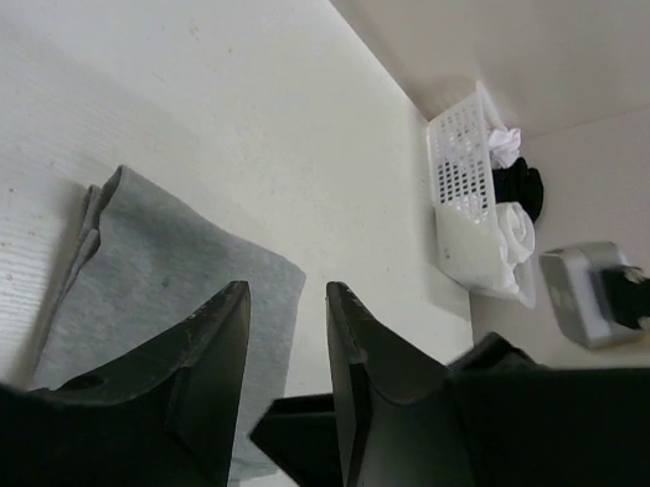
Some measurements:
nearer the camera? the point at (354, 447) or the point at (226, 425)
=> the point at (354, 447)
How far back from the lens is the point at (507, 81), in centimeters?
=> 80.8 centimeters
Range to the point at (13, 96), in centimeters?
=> 25.1 centimeters
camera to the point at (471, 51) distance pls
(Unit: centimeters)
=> 74.3 centimeters
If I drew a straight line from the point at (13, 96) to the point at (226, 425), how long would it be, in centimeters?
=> 23.4 centimeters
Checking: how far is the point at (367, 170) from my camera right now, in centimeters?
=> 61.7 centimeters
